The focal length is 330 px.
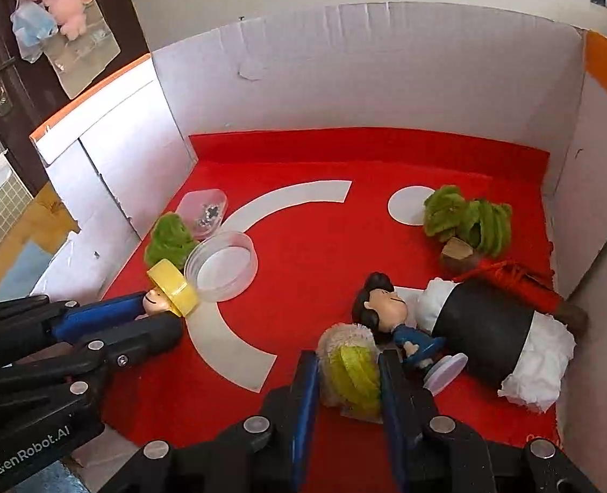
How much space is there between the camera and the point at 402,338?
4.37 inches

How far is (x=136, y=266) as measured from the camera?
8.10 inches

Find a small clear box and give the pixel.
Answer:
[204, 210]

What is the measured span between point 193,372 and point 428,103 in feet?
0.611

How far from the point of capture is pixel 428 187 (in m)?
0.185

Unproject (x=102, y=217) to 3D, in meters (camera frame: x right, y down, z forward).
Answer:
(-0.138, -0.022, 0.197)

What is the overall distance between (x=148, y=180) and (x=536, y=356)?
0.255 metres

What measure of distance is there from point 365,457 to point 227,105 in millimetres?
225

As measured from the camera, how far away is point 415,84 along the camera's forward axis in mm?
162

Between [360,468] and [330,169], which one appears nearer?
[360,468]

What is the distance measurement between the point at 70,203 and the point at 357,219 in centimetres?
17.9

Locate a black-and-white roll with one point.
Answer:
(494, 347)

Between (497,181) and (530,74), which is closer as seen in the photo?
(530,74)

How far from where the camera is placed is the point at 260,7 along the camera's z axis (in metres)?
1.003

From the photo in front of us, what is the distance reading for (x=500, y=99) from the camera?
0.144 meters

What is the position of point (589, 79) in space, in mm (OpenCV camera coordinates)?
(131, -86, 99)

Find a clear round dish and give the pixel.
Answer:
[222, 266]

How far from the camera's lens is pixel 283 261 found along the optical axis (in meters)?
0.176

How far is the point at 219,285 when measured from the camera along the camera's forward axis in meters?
0.170

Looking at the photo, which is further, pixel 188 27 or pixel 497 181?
pixel 188 27
